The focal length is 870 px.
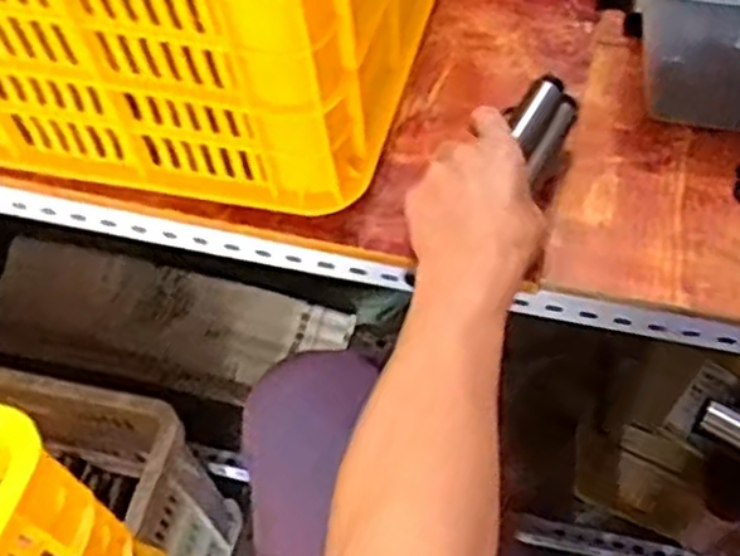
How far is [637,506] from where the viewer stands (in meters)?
1.068

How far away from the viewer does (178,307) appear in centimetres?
130.9

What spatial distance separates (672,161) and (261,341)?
761 mm

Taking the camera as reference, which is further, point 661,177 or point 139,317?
point 139,317

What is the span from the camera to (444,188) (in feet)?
1.758

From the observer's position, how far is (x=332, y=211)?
2.061 ft

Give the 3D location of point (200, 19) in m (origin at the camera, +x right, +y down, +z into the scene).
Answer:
(-0.094, -0.148, 0.517)

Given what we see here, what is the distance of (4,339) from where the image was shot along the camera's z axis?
1.382 meters

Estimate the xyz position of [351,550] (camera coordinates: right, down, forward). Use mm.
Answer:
(-6, 104, 336)

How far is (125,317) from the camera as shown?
133.7 cm

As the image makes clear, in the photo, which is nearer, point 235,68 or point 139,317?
point 235,68

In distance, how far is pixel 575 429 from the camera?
44.29 inches

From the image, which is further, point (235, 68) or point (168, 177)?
point (168, 177)

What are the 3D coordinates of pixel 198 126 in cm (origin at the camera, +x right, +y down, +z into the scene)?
(-11.2, -10.1, 60.3)

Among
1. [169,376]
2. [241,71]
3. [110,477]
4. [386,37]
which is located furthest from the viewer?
[169,376]

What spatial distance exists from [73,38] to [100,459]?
2.166 feet

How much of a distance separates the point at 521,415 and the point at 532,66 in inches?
22.54

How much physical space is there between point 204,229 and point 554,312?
269mm

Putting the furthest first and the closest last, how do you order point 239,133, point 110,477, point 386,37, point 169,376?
point 169,376, point 110,477, point 386,37, point 239,133

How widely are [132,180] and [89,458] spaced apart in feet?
1.813

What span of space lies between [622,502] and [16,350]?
0.901m

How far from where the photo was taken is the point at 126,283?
1336 millimetres

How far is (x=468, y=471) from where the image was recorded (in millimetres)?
378
